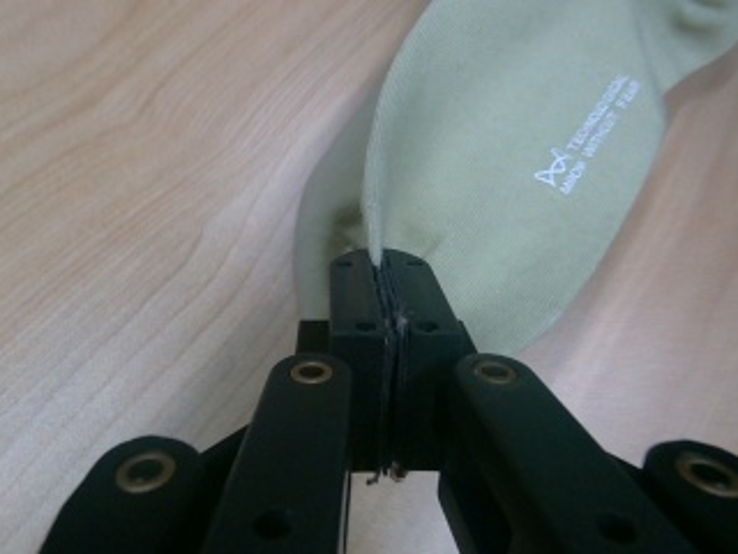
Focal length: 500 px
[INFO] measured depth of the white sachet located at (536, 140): No white sachet in this image.
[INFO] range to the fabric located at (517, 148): 0.14 m.
